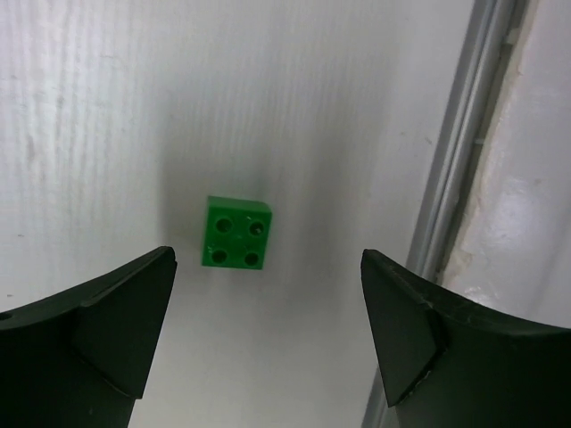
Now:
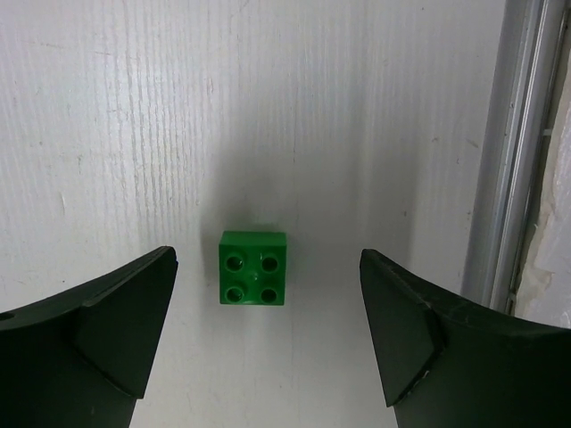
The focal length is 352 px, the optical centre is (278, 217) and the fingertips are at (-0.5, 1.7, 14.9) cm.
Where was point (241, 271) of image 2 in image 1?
[228, 233]
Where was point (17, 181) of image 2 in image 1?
out of view
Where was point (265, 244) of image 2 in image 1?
[253, 210]
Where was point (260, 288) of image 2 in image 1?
[245, 251]
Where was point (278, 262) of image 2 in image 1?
[264, 227]
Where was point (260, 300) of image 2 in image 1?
[243, 262]
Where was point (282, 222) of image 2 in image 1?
[265, 192]
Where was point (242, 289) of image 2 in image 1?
[227, 251]
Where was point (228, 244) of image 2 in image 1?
[218, 207]
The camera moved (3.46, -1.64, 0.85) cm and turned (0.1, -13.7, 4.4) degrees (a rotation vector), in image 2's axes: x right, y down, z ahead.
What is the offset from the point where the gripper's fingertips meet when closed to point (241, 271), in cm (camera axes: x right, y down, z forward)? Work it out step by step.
Same point in image 1: (228, 233)
Lens distortion: small
Without the rotation = (228, 233) rotated by (-0.1, 13.7, -4.4) degrees = (314, 234)
Parallax in x = 314 - 241 = 73 px
Pixels from centre = 314 - 278 = 36 px
Depth = (focal length * move right - pixels from centre * move ahead) / parallax = (352 * 3.46 - 36 * 0.85) / 73 = (1217.92 - 30.6) / 73 = 1187.32 / 73 = 16.3 cm
Right of the camera = (x - centre x) * depth / focal length = (241 - 278) * 16.3 / 352 = -1.7 cm
Down from the camera = (y - centre y) * depth / focal length = (271 - 217) * 16.3 / 352 = 2.5 cm
From the fingertips = (right, down, depth) - fingertips = (-1.7, 2.5, 16.3) - (-0.5, 1.7, 14.9) = (-1.2, 0.8, 1.4) cm
If I closed now, would that point be between the fingertips? maybe
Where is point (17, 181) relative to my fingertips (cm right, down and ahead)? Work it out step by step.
Same point in image 1: out of view, so can't triangulate
Depth by eye ~ 16.8 cm
Right of the camera ~ -12.7 cm
Down from the camera ~ -1.7 cm
From the fingertips = (right, down, depth) - fingertips = (-12.7, -1.7, 16.8) - (-0.5, 1.7, 14.9) = (-12.2, -3.4, 1.9) cm
If I closed now, would that point be between the fingertips? no
